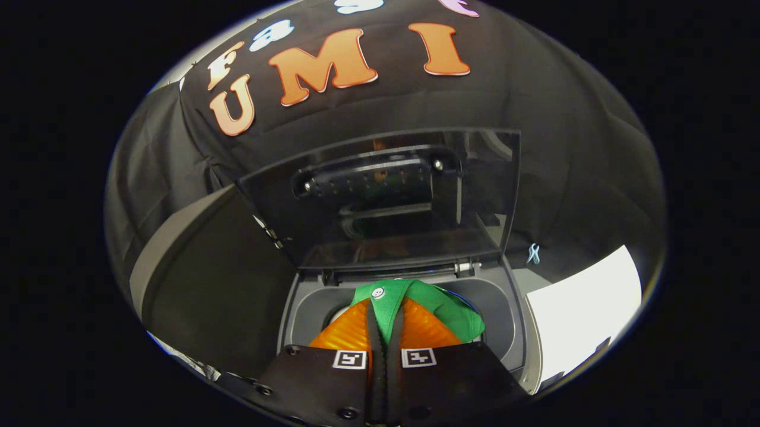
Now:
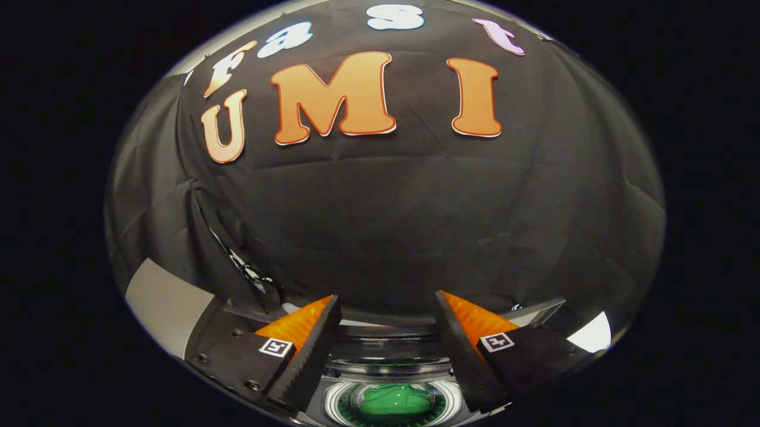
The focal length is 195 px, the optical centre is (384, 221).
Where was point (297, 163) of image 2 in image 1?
[303, 117]
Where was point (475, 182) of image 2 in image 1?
[456, 111]
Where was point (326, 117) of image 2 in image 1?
[320, 78]
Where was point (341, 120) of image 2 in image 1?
[332, 78]
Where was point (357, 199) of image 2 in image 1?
[357, 137]
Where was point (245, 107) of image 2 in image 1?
[250, 86]
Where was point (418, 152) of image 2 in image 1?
[401, 91]
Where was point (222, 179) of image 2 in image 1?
[237, 150]
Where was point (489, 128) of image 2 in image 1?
[458, 68]
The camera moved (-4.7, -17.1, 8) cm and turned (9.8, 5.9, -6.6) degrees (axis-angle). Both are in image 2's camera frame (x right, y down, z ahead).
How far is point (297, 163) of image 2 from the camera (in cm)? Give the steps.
Match in image 1: (303, 117)
Lens distortion: too large to triangulate
Depth: about 55.0 cm
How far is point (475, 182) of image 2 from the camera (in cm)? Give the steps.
Match in image 1: (456, 111)
Lens distortion: too large to triangulate
Depth: about 54.4 cm
